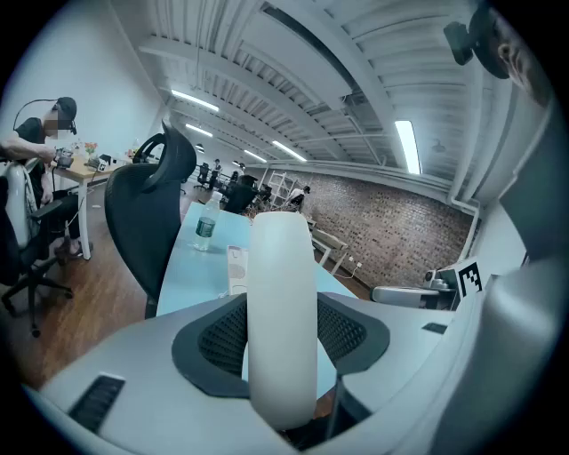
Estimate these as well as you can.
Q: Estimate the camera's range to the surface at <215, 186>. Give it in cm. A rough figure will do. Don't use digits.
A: Three hundred ninety-six centimetres.
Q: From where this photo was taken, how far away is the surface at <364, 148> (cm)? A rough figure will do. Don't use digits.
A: Two hundred seventy-eight centimetres.
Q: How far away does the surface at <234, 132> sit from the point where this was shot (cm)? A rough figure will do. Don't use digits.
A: Three hundred sixty-six centimetres.
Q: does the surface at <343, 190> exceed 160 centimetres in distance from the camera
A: Yes.
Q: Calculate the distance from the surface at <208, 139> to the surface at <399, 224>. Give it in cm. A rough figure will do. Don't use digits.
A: Six hundred thirty-two centimetres.
